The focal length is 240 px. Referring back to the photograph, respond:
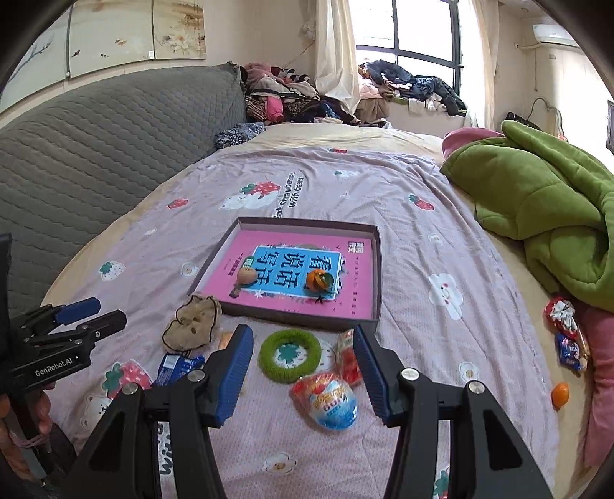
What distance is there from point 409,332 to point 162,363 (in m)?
0.350

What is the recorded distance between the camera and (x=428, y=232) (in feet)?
1.532

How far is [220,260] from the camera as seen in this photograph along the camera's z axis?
438 millimetres

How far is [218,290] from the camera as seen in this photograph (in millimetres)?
386

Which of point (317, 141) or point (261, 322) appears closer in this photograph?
point (261, 322)

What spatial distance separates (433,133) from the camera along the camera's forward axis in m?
2.129

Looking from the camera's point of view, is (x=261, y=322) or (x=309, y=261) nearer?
(x=261, y=322)

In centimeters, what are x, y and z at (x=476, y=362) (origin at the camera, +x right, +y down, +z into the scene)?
(23.9, 13.1, 24.4)

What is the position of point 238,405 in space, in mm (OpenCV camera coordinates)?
(-79, 162, 238)

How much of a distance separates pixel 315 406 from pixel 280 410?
0.053 m

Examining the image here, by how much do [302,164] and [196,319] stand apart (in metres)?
0.650

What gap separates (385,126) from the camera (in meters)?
1.876

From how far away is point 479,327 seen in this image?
28.5cm

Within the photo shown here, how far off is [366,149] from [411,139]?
427mm

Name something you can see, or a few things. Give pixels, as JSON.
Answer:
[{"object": "green quilt", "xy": [537, 207]}, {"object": "grey padded headboard", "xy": [96, 154]}]

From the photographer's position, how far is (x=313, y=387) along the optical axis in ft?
0.728

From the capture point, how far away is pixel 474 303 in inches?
12.60

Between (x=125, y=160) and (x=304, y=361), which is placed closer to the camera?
(x=304, y=361)
